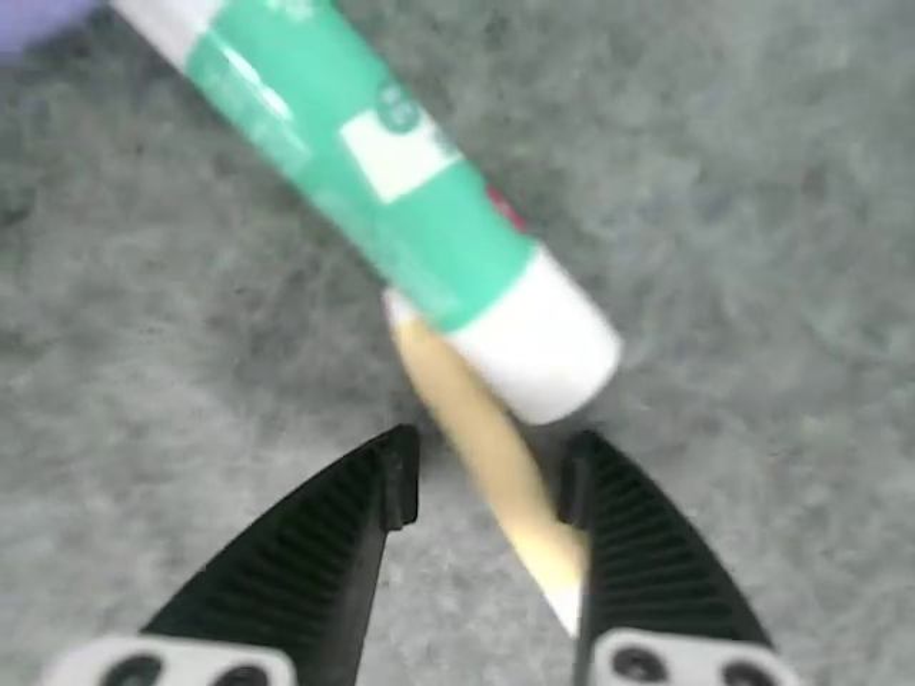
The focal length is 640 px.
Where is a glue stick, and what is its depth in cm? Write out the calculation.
Position in the image: (283, 67)
Edge pixels: (330, 220), (432, 120)
Span in the image = √((432 - 330)² + (220 - 120)²) = 143 px
Actual span ≈ 2.0 cm
Distance from the camera = focal length · actual span / span in the image = 640 · 2.0 / 143 = 9.0 cm
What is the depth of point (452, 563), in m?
0.13
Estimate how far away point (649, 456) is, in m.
0.12
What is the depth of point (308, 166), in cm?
8.7
